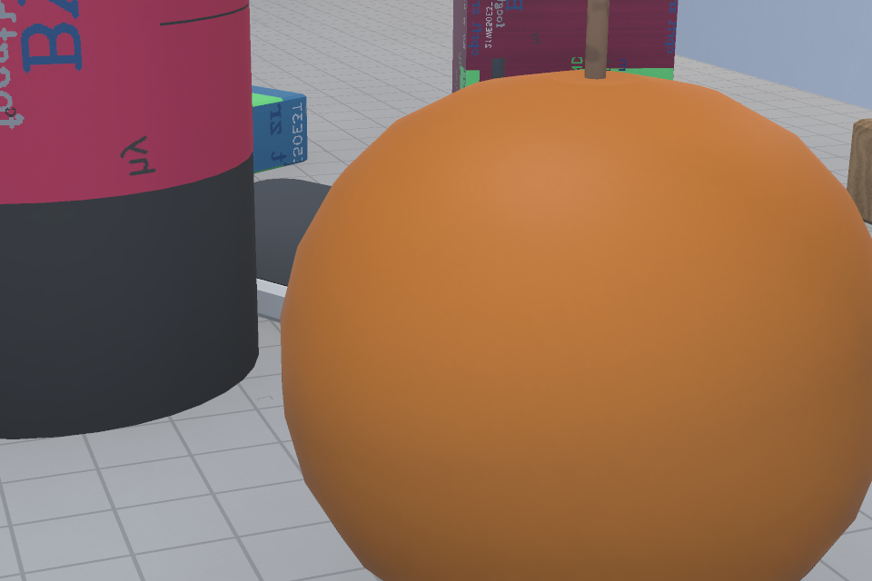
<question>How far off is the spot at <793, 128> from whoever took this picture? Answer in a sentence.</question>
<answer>In camera coordinates, the spot at <793, 128> has a depth of 489 mm.</answer>
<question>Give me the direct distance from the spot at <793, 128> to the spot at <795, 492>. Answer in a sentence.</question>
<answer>The segment joining the spot at <793, 128> and the spot at <795, 492> has a length of 359 mm.</answer>
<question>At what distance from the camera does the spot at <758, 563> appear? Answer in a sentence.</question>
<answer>Along the camera's viewing axis, the spot at <758, 563> is 152 mm out.</answer>
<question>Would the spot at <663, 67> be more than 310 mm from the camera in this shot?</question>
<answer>Yep</answer>
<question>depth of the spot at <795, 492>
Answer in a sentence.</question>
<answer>The spot at <795, 492> has a depth from the camera of 149 mm.</answer>
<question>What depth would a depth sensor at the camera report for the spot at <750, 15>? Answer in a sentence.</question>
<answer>The spot at <750, 15> appears at a camera distance of 4839 mm.</answer>
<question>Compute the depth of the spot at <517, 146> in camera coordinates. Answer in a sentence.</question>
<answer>Seen from the camera, the spot at <517, 146> lies at a depth of 152 mm.</answer>
